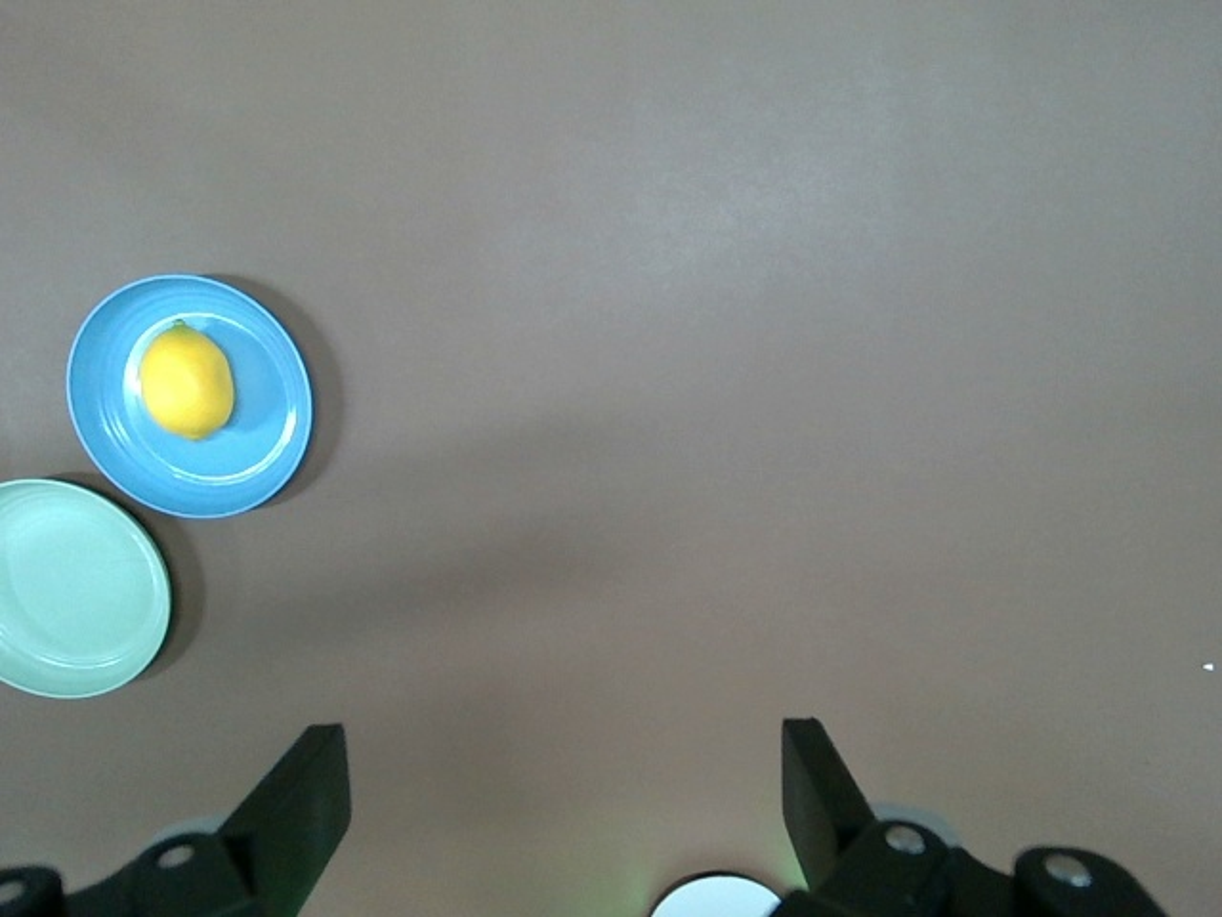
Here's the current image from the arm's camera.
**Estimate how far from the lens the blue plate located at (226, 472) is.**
Approximately 24.3 inches.

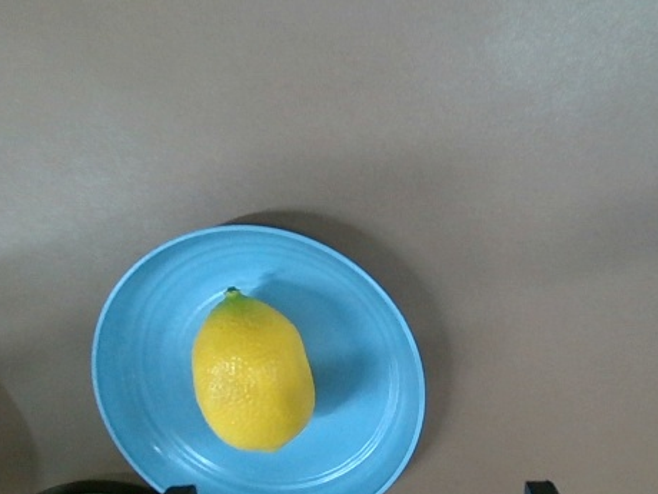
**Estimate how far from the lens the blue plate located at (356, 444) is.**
Approximately 13.5 inches.

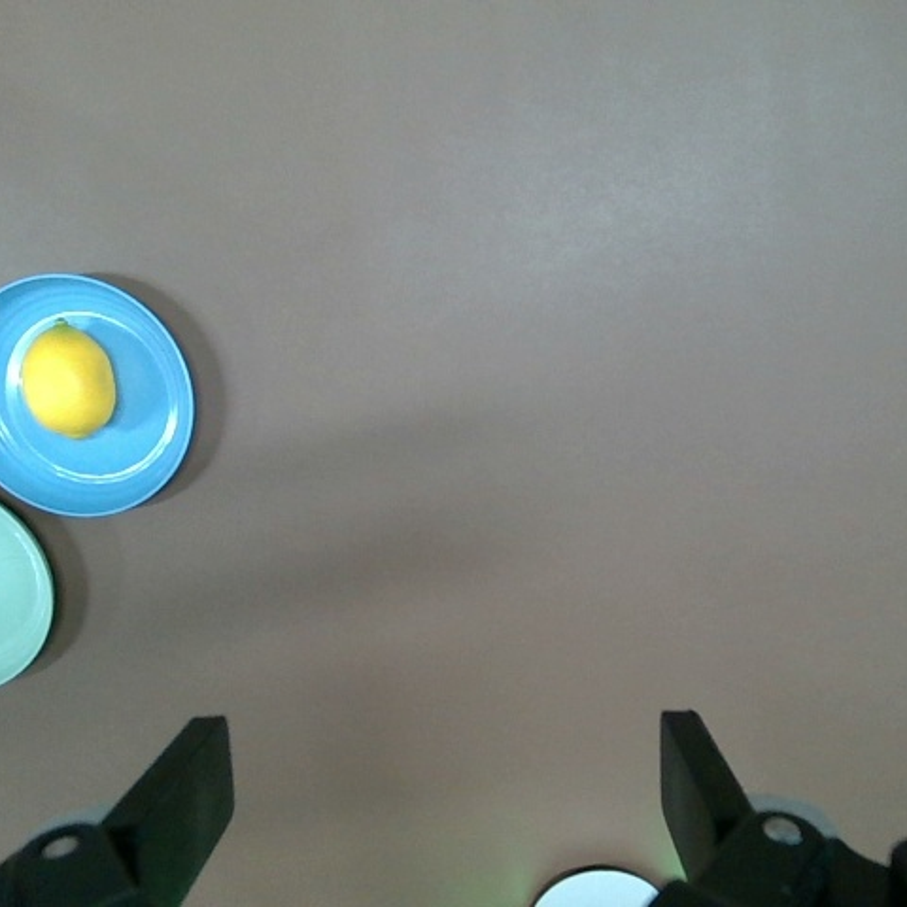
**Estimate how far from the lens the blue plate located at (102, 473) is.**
Approximately 24.1 inches.

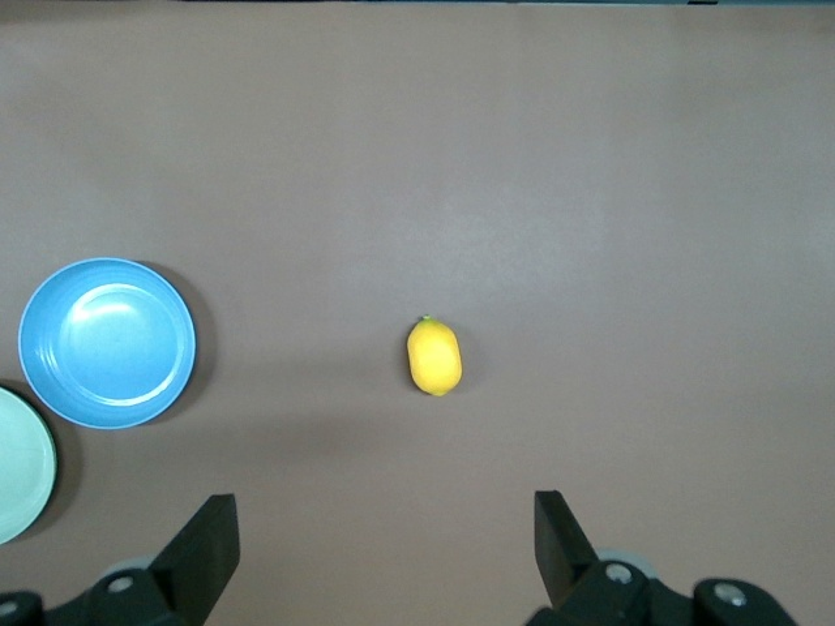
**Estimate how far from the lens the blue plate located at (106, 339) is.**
Approximately 23.2 inches.

